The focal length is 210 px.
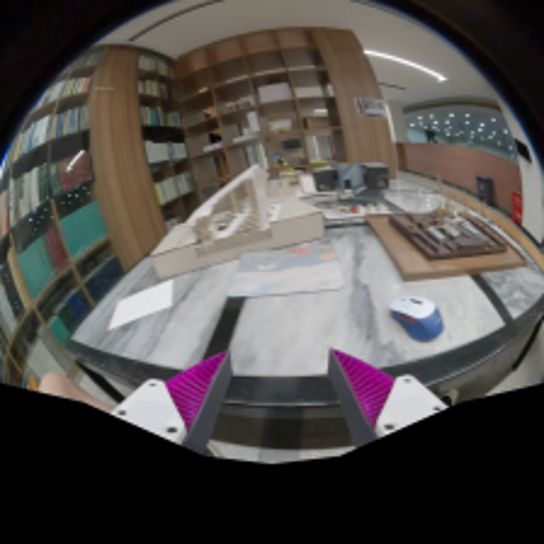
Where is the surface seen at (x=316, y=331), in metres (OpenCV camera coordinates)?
(0.073, 0.098, 0.333)

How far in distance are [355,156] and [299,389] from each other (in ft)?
9.585

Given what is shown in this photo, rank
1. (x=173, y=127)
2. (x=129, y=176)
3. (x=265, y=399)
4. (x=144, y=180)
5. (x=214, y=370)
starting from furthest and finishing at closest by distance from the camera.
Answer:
(x=173, y=127) > (x=144, y=180) > (x=129, y=176) > (x=265, y=399) > (x=214, y=370)

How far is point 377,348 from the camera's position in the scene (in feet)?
0.897

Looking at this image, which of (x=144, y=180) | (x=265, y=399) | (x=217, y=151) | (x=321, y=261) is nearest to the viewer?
(x=265, y=399)

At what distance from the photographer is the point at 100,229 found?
125.6 cm

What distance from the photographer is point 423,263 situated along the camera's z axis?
413 mm

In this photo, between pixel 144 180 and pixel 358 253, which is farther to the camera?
pixel 144 180

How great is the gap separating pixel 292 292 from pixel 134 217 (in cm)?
179.3

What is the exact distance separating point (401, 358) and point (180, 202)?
9.185ft

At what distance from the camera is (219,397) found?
11.3 cm

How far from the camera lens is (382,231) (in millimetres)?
602

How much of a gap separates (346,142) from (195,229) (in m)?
2.622

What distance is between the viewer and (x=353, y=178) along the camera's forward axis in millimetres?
756

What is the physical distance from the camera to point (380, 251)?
520mm

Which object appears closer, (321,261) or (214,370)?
(214,370)

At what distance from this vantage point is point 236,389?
259mm

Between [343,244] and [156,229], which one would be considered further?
[156,229]

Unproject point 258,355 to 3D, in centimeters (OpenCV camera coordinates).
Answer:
(-2.1, 13.0, 31.1)

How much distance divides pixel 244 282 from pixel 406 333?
1.212 feet

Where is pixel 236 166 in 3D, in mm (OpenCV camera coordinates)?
(-531, -1569, 2873)

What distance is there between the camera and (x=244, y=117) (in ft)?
8.577

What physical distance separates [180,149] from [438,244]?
3.011 metres
